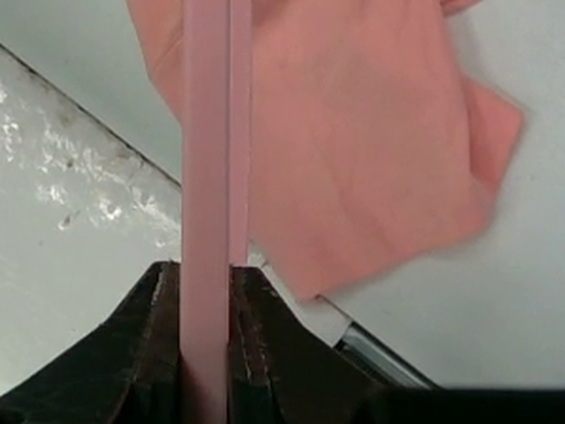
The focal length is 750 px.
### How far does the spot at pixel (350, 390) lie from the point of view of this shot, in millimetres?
Roughly 82 millimetres

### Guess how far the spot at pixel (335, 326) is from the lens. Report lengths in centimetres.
Roughly 44 centimetres

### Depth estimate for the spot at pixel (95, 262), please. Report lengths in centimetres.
Roughly 47 centimetres

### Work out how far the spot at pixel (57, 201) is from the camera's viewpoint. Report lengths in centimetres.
Roughly 47 centimetres

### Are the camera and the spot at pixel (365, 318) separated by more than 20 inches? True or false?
False

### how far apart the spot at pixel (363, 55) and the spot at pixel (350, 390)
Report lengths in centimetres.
Roughly 34 centimetres

